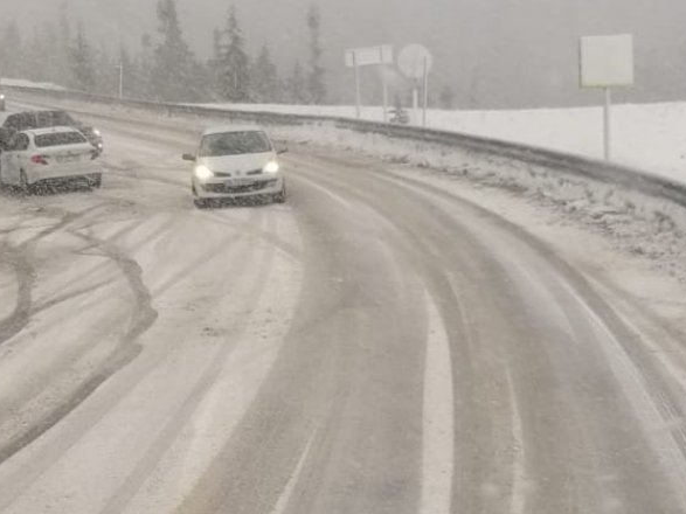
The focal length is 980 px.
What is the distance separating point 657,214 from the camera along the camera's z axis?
15.2 m

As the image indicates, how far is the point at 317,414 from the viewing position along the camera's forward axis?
778 cm

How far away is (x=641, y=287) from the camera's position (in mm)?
11850

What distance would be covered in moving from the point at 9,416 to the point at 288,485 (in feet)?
9.06

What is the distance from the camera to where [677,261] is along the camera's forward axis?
43.1 ft

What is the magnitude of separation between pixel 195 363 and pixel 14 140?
1553cm

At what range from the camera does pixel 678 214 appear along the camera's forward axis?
1453 cm

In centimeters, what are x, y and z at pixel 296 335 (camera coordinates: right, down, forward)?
(-48, 81, 1007)

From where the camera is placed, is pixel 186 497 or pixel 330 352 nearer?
pixel 186 497

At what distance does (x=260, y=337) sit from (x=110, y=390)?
2.01 meters

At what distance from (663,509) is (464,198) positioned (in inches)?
552

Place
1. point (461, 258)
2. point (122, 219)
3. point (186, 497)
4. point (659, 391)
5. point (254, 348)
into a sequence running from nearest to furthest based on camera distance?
point (186, 497) → point (659, 391) → point (254, 348) → point (461, 258) → point (122, 219)

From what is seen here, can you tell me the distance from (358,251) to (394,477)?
815 cm

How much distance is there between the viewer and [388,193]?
20736 millimetres

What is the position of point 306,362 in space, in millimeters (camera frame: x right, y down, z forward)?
(-337, 984, 9127)

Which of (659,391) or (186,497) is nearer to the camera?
(186,497)

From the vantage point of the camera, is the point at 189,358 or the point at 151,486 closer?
the point at 151,486

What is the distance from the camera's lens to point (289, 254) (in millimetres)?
14437

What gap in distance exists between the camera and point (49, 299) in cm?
1213

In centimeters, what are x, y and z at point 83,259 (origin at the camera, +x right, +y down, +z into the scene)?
(-390, 4, 1468)

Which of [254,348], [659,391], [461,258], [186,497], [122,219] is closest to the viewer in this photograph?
[186,497]

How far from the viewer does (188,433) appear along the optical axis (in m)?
7.37

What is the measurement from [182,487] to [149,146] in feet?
89.5
